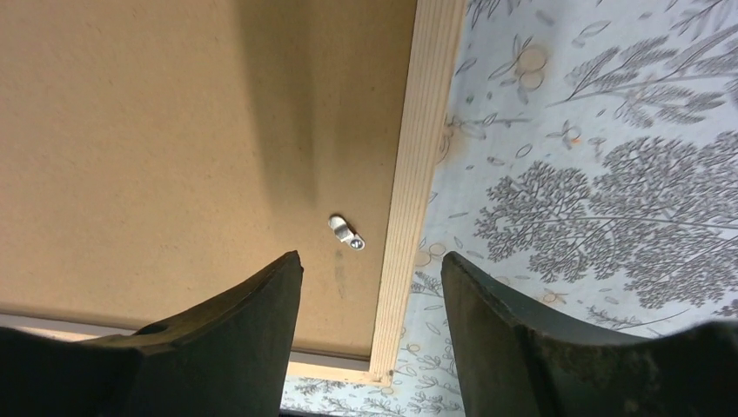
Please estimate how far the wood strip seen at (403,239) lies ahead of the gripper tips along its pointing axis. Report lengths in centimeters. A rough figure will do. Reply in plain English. Along the tool axis, the wood strip seen at (403,239) sits beyond the tool tip by 2 centimeters.
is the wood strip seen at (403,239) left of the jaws no
